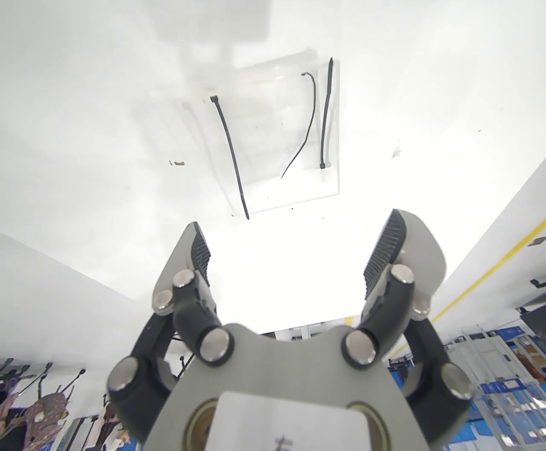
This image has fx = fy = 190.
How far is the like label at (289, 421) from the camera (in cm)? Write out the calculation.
Actual span ≈ 3.6 cm
Opposite edges: (212, 421), (367, 421)
Span in pixels = 367 - 212 = 155 px
Depth = focal length · actual span / span in pixels = 190 · 3.6 / 155 = 4.4 cm
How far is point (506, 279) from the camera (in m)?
2.145
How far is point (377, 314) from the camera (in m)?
0.065
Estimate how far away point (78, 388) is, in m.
2.957
